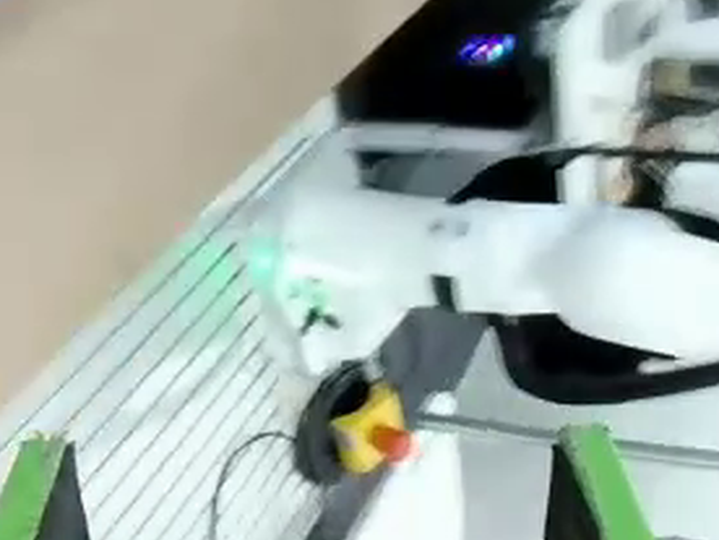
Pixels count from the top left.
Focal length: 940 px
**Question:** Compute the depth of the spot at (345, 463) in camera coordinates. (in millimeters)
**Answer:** 1084

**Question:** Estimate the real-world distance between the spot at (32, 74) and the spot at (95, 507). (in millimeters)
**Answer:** 421

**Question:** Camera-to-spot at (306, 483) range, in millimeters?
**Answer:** 1068

